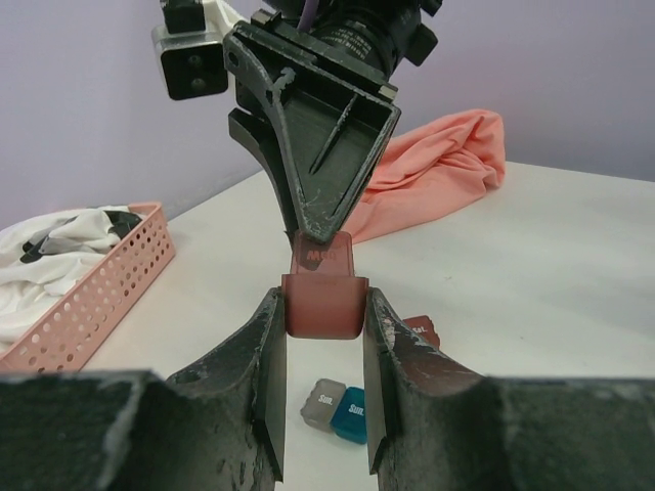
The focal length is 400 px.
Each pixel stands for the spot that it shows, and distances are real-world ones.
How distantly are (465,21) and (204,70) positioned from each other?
57.1 cm

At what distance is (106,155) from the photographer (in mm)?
649

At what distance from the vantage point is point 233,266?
0.556 m

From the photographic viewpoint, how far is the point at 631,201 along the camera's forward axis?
0.518 m

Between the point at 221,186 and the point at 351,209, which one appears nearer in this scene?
the point at 351,209

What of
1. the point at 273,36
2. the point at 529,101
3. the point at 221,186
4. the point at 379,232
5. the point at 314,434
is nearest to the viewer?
the point at 273,36

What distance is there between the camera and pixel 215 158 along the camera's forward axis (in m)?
0.793

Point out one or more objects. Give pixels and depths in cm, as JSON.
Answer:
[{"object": "dark red box", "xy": [324, 303], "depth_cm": 12.9}]

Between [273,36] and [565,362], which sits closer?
[273,36]

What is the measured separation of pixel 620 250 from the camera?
0.446 metres

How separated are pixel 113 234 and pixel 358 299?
0.497 m

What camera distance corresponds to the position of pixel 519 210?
1.791 feet

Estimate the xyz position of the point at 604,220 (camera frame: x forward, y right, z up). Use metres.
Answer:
(0.495, 0.339, 0.031)

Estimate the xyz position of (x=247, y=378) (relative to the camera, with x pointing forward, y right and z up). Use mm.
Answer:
(71, -16, -24)

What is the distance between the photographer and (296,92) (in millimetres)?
208

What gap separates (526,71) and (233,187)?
55.2 centimetres

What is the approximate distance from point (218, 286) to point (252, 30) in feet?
1.227

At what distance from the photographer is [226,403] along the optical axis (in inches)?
1.86
